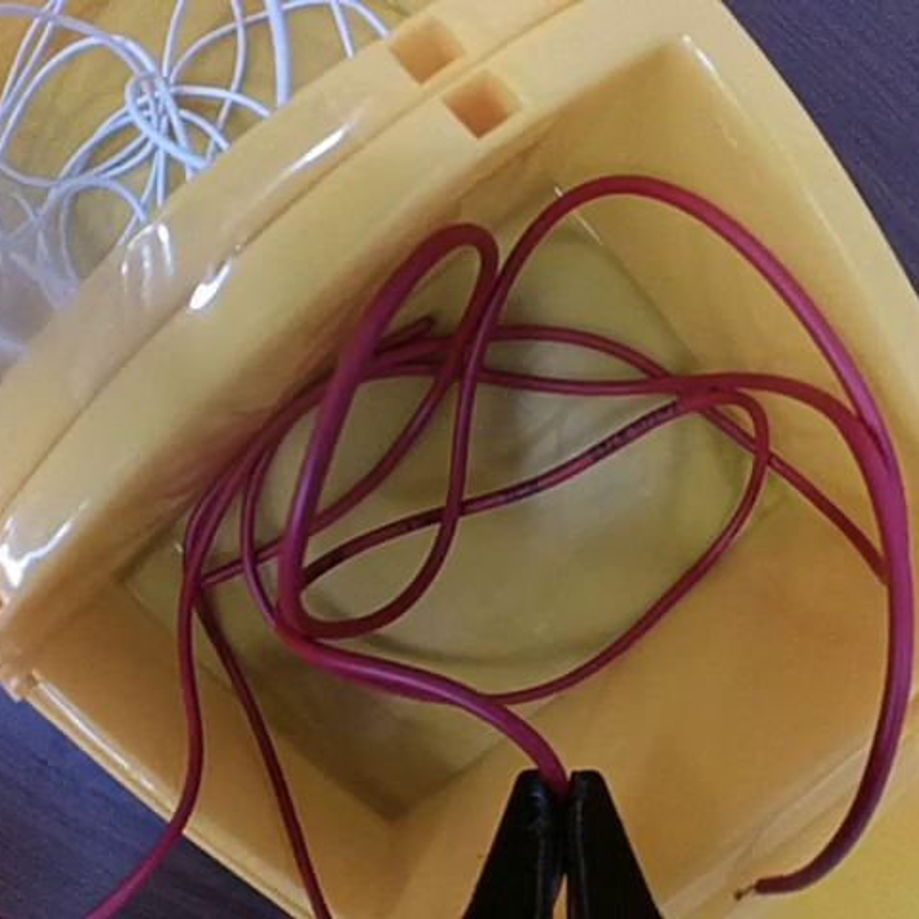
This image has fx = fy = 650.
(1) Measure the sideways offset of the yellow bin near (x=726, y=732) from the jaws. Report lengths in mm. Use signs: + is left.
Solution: -33
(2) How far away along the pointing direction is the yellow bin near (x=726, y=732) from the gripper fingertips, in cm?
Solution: 2.1
